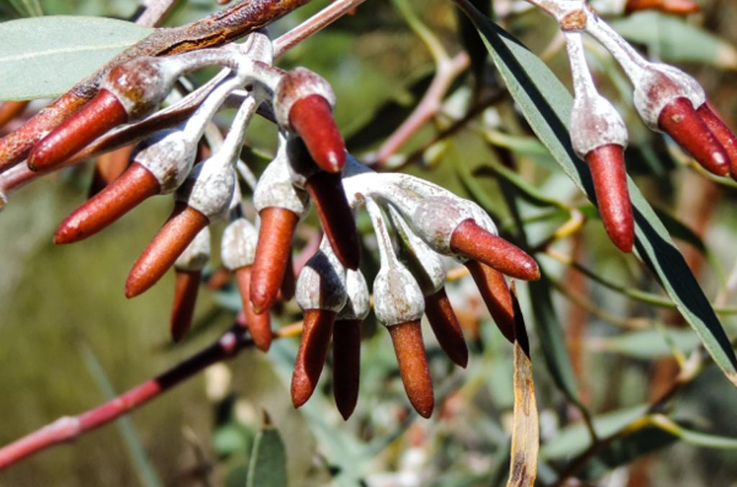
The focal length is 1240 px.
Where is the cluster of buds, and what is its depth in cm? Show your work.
Position in the image: (399, 280)
Edges: (295, 404), (469, 203)
Size in pixels = √((469 − 295)² + (404 − 203)²) = 266 px
Real size ≈ 3.8 cm
Distance from the camera = focal length × real size ÷ size in pixels = 1240 × 3.8 ÷ 266 = 17.7 cm
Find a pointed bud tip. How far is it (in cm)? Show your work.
Position in the image: (612, 194)
Edges: (603, 145), (625, 252)
Size in pixels = √((625 − 603)² + (252 − 145)²) = 109 px
Real size ≈ 1.5 cm
Distance from the camera = focal length × real size ÷ size in pixels = 1240 × 1.5 ÷ 109 = 17.1 cm
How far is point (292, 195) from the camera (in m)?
0.167
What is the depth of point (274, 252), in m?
0.164
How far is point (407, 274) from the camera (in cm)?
17.7
